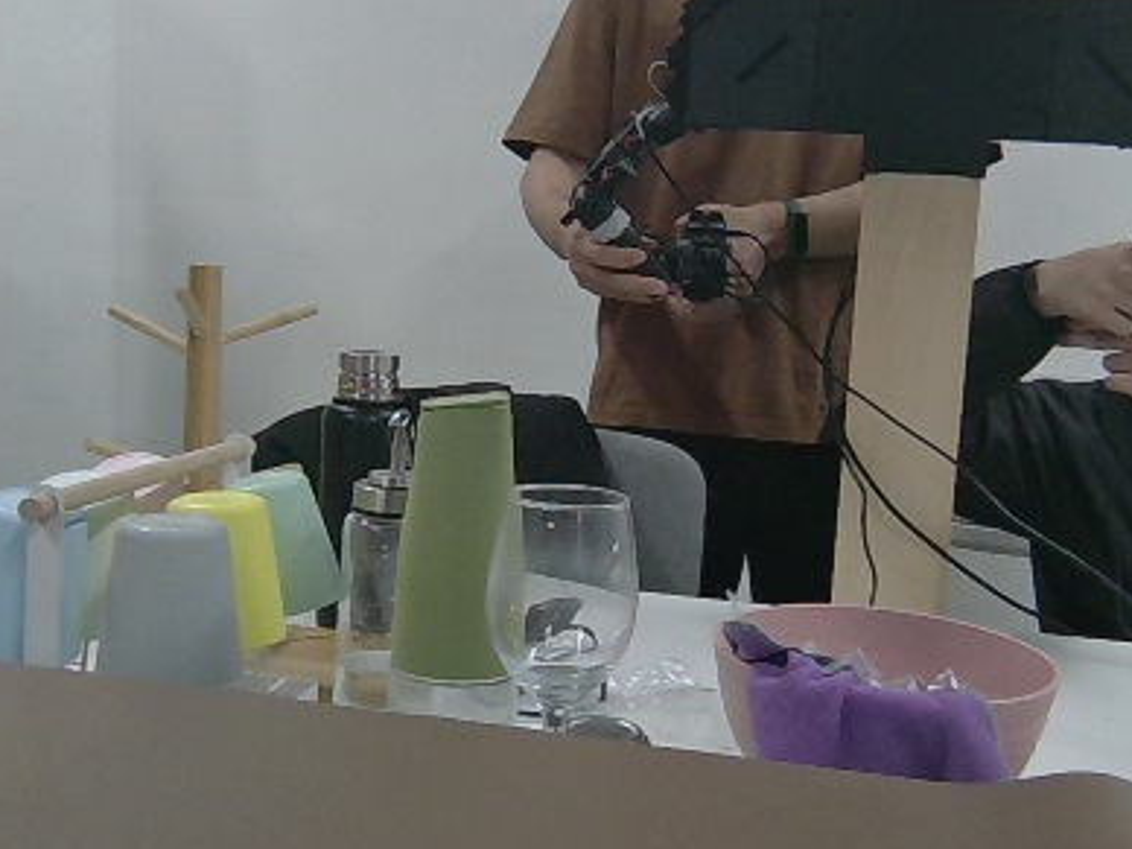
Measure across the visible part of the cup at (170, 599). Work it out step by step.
True size ≈ 6.2 cm
Edges: (106, 599), (231, 599)
Size in pixels = 231 − 106 = 125 px
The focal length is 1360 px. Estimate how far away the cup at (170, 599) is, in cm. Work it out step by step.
Distance from the camera = focal length × true size / size in pixels = 1360 × 6.2 / 125 = 67.5 cm
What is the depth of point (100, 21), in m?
2.57
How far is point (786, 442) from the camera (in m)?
1.54
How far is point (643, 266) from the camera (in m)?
1.43
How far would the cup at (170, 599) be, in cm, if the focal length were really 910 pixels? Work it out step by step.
Distance from the camera = focal length × true size / size in pixels = 910 × 6.2 / 125 = 45.1 cm
